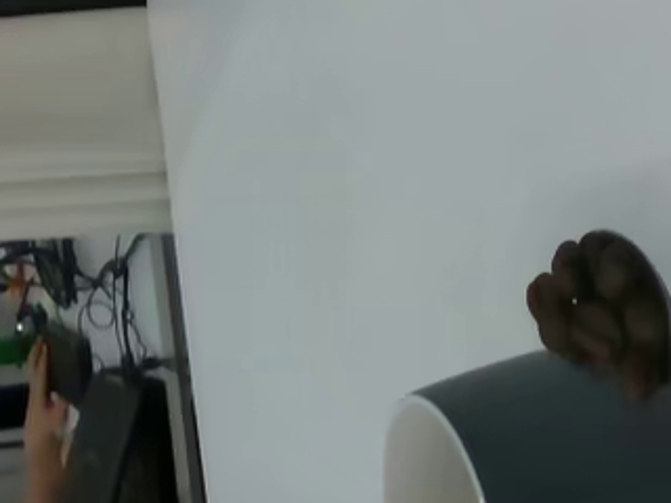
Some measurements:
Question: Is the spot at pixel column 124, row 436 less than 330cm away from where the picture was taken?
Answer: Yep

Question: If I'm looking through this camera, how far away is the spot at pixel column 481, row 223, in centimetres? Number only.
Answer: 49

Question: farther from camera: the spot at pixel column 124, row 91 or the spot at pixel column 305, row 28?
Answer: spot at pixel column 124, row 91

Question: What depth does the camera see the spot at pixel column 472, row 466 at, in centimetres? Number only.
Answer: 32

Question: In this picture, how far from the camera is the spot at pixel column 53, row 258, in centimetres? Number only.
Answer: 190

